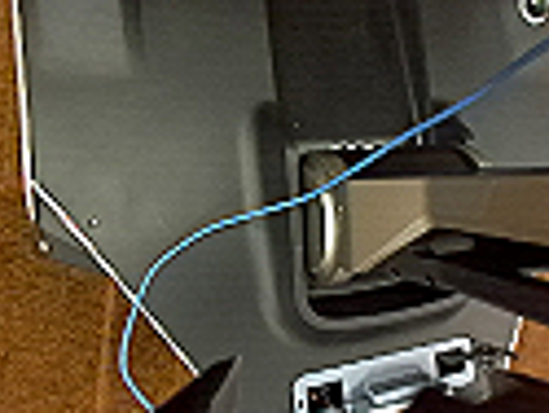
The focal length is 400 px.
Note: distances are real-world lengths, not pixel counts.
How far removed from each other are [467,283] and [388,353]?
0.232 meters

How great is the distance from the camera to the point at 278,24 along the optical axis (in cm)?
45.0

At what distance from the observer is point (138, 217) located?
368 mm

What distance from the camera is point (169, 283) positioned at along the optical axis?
1.201 feet

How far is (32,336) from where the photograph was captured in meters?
0.633

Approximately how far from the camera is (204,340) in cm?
37.0

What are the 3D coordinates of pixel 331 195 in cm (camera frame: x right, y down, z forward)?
(4.6, -0.9, 32.1)

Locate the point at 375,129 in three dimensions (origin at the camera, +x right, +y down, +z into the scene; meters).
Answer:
(0.119, -0.091, 0.464)

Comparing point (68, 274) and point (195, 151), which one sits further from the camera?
point (68, 274)

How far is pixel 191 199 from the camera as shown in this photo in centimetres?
37.7

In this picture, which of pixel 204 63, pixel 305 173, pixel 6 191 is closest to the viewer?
pixel 305 173

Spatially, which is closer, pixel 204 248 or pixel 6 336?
pixel 204 248

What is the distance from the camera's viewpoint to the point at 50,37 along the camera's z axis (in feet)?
1.191

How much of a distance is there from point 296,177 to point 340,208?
0.201 feet

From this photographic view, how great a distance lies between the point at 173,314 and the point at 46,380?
1.376 ft

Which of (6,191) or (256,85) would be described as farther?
(6,191)

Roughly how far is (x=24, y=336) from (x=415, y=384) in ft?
1.873

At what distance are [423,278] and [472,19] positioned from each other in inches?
15.10

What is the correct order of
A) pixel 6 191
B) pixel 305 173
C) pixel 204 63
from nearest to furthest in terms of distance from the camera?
pixel 305 173 < pixel 204 63 < pixel 6 191

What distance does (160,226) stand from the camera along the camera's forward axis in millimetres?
370

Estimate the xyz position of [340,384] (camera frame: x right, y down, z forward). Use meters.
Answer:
(0.067, 0.180, 0.400)

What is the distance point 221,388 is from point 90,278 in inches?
24.11

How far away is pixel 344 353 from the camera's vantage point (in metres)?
0.403
